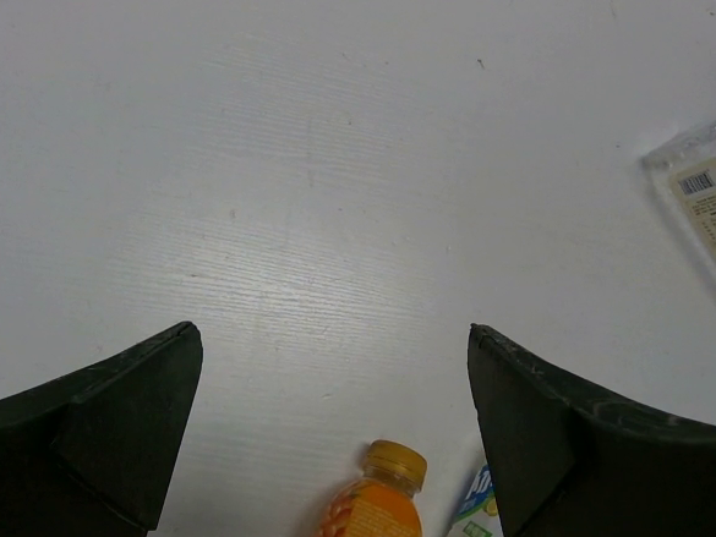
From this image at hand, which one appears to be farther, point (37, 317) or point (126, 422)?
point (37, 317)

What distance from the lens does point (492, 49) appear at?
0.43m

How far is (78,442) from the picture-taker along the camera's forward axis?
81 mm

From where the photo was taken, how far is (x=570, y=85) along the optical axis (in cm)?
44.9

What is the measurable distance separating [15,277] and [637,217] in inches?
19.34

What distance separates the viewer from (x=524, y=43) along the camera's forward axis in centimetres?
44.6

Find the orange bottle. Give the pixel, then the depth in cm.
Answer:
[365,521], 26.8 cm

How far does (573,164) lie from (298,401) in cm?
31.4

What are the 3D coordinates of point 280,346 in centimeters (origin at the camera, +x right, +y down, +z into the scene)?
(-5.3, 5.4, 32.9)

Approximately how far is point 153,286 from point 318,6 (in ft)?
0.86

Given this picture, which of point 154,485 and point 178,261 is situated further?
point 178,261

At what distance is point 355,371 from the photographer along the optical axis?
0.34 m

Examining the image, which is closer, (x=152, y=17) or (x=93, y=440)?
(x=93, y=440)

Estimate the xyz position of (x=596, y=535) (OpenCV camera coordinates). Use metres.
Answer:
(0.037, 0.042, 0.074)

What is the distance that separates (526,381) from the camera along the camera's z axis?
0.10 meters

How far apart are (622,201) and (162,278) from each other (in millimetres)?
393

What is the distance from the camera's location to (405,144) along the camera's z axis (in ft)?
1.28

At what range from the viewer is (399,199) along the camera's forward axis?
378mm
